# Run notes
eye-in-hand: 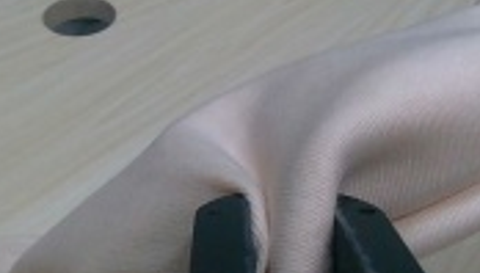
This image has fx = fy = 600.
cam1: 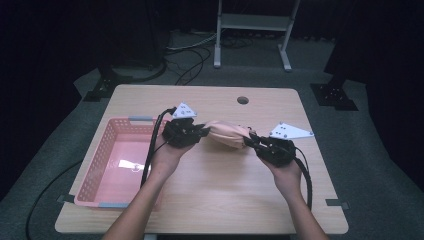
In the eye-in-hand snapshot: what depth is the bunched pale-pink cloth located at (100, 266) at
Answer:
157 millimetres
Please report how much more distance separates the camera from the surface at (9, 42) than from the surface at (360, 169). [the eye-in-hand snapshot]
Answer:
291 millimetres
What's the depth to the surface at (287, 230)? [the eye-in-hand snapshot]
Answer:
95 millimetres
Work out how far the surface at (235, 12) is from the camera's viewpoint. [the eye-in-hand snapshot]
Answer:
438 millimetres
